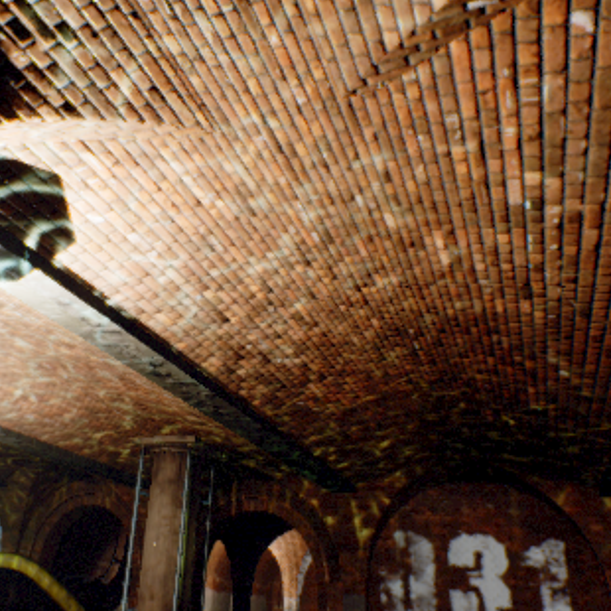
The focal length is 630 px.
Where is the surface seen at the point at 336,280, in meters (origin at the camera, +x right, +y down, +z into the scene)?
(0.23, -0.22, 6.02)

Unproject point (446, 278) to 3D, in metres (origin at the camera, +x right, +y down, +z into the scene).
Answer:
(1.18, -0.22, 5.92)

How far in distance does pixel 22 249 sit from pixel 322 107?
2.54 metres

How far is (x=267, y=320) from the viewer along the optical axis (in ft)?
21.8

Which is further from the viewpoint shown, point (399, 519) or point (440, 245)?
point (399, 519)

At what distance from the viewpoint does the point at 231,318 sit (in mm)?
6473

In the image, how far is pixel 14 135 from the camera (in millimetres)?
3693

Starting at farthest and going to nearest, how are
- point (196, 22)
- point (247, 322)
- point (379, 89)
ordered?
point (247, 322), point (379, 89), point (196, 22)

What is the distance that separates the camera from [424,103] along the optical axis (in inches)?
154

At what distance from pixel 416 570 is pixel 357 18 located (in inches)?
513

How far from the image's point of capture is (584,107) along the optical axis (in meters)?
3.76

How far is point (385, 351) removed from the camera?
7.63m

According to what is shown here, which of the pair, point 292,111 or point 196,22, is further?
point 292,111

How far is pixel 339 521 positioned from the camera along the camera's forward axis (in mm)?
14296

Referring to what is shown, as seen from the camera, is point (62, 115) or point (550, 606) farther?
point (550, 606)

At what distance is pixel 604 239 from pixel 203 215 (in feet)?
9.37

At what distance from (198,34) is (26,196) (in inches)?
70.9

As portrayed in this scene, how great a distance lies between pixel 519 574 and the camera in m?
13.5

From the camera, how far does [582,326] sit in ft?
20.8

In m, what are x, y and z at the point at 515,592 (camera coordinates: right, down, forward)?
(4.04, 5.76, 13.37)

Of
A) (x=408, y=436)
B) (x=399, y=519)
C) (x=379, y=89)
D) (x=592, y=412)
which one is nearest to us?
(x=379, y=89)

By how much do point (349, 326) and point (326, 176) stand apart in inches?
104

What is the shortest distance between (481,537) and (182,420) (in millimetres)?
7186
